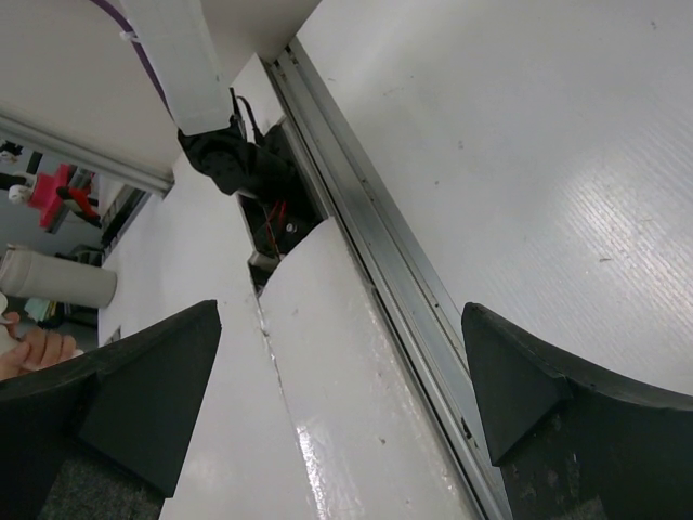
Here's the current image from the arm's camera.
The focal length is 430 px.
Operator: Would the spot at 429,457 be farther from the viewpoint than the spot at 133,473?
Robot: yes
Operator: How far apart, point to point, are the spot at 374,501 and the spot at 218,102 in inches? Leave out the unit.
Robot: 15.0
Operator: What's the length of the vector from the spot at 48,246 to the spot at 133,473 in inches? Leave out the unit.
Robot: 118.2
